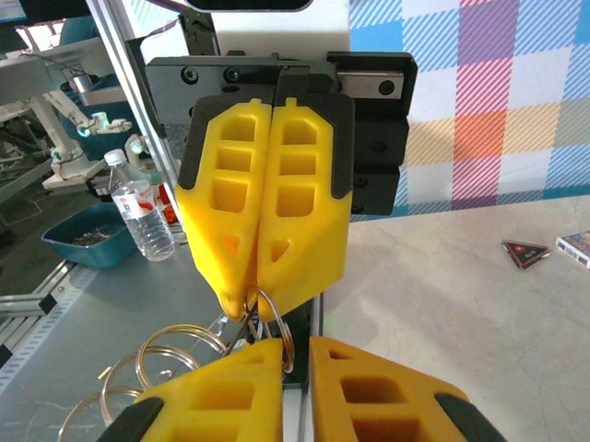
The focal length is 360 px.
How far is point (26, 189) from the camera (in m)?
3.471
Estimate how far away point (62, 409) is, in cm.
47.6
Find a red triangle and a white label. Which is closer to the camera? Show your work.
Red triangle: at (525, 253), depth ≈ 54.5 cm
White label: at (134, 206), depth ≈ 66.1 cm
Comparison: 54.5 < 66.1
Answer: red triangle
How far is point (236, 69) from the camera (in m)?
0.134
